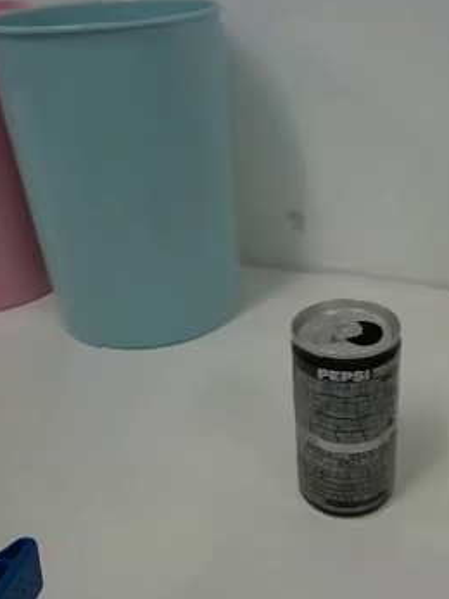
<question>Determine whether the point at column 429, row 190 is located at a distance greater than 110 cm from the camera. Yes or no?</question>
<answer>No</answer>
<question>From the camera, how far is the point at column 106, row 109? No need to be exact.</question>
<answer>43 cm</answer>
<question>Does the point at column 368, row 511 appear deeper in the image than the point at column 306, row 140? Yes or no?</question>
<answer>No</answer>
<question>Which is farther from the spot the photo was taken from, the point at column 303, row 546 or the point at column 71, row 33?</question>
<answer>The point at column 71, row 33</answer>
<question>Not the pixel distance, the real one: how far is the point at column 303, row 546 from the point at column 429, row 190? No need to be exact.</question>
<answer>31 cm</answer>
